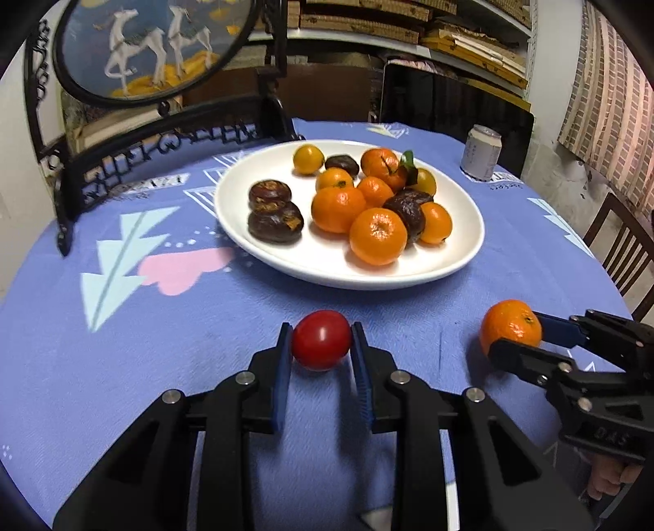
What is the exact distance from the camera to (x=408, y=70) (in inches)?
29.63

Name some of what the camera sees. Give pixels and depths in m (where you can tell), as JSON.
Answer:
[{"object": "wooden chair", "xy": [625, 253]}, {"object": "white oval plate", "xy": [261, 244]}, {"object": "red tomato", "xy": [321, 340], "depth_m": 0.108}, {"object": "pale drink can", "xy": [482, 150], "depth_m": 0.324}]

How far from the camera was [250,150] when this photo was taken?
0.37m

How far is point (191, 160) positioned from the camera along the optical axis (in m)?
0.34

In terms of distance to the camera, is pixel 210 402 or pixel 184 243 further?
pixel 184 243

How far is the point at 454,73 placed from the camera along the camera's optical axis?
2.937 ft

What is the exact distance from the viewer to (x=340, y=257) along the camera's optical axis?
191mm

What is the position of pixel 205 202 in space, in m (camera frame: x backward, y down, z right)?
(-0.251, -0.071, -0.131)

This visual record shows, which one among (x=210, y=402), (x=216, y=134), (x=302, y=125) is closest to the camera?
(x=210, y=402)

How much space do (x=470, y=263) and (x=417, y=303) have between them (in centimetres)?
8.4

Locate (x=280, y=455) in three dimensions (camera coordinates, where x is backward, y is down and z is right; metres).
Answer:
(-0.099, 0.096, -0.022)

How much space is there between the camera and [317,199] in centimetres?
19.1

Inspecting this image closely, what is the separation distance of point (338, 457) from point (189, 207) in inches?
10.49

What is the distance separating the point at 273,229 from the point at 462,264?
0.451 feet

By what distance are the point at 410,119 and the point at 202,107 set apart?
93.2 centimetres

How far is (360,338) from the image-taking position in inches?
4.22

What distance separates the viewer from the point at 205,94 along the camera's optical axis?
2.590ft

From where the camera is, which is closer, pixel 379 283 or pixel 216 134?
pixel 379 283
